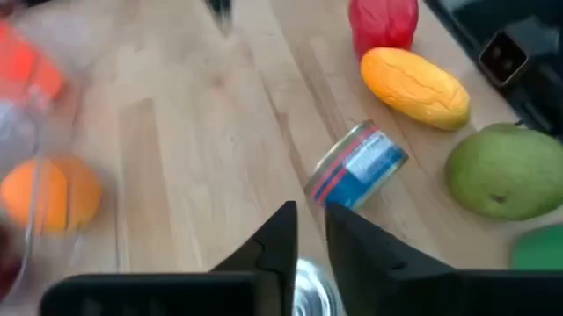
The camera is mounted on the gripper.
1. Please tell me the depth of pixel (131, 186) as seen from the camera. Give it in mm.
Pixel (131, 186) sits about 319 millimeters away.
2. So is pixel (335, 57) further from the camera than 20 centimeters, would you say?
Yes.
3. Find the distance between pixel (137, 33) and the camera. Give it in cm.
42.3 centimeters or so.
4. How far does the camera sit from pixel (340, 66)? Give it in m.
That's 0.345 meters.
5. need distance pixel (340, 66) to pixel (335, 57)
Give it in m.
About 0.016 meters.
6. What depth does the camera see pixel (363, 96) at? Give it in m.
Around 0.322 meters.
